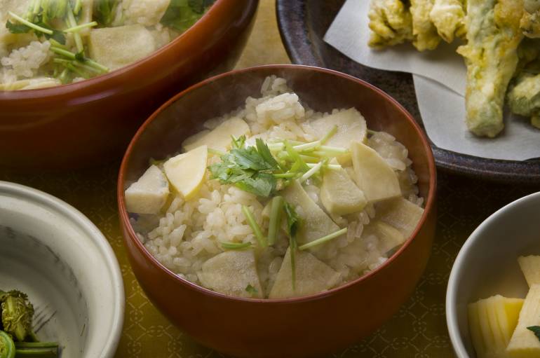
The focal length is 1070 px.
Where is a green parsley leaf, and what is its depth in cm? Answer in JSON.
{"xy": [247, 168], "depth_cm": 40.6}
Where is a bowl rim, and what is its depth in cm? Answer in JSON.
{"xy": [290, 300], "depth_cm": 37.7}
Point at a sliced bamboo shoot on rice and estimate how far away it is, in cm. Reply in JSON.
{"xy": [304, 277], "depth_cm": 39.1}
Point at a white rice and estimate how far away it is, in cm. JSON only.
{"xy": [225, 202], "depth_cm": 41.2}
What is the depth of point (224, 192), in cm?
41.9
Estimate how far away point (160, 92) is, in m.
0.459
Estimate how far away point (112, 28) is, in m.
0.459
